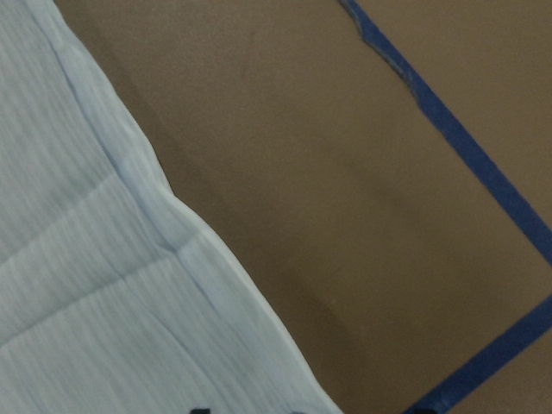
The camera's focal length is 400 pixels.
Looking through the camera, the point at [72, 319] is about 0.167m away.
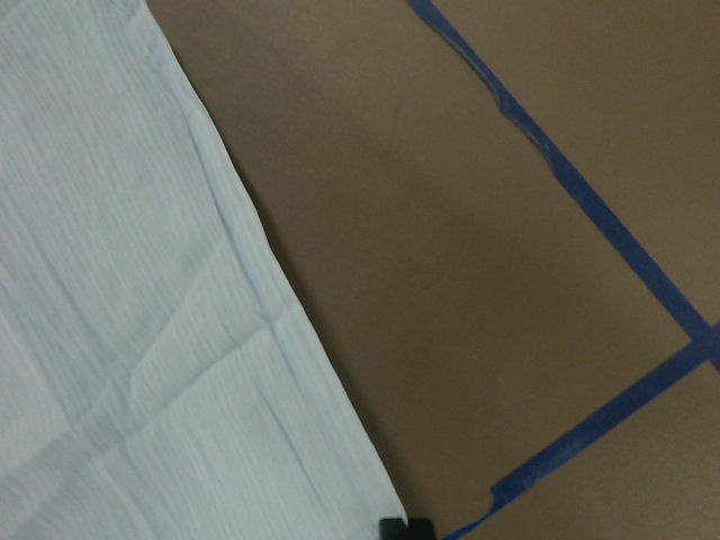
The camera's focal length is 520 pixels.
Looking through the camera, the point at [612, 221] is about 0.241m away.
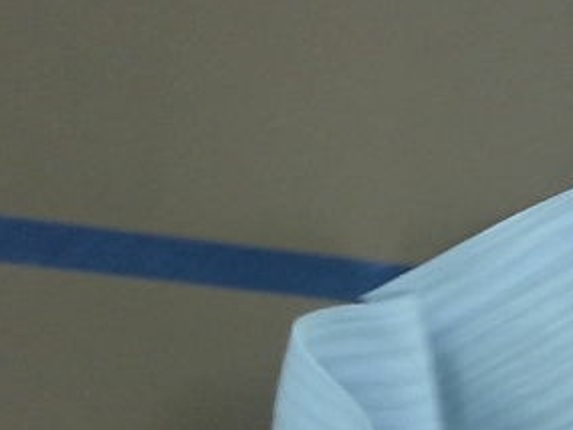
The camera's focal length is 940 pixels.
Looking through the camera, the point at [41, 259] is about 0.211m away.
